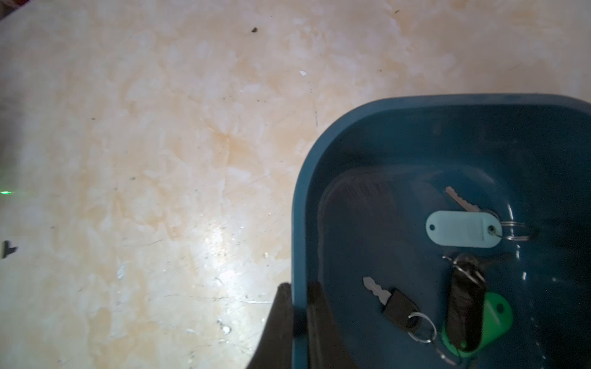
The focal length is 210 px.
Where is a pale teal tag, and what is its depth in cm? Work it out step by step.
Pixel: (463, 228)
Edges: (463, 246), (464, 211)
Apparent size = sqrt((464 - 463)^2 + (246 - 211)^2) = 35 px
Physical size ≈ 2.3 cm
Distance from the camera = focal length * physical size / apparent size = 210 * 2.3 / 35 = 13.8 cm
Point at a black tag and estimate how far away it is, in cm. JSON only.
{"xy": [465, 306], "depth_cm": 13.3}
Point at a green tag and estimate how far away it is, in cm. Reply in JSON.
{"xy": [496, 314], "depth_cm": 13.1}
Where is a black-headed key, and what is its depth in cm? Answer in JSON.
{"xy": [396, 306], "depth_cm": 14.2}
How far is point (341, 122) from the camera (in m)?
0.094
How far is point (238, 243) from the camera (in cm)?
18.1
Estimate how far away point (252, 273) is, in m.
0.174
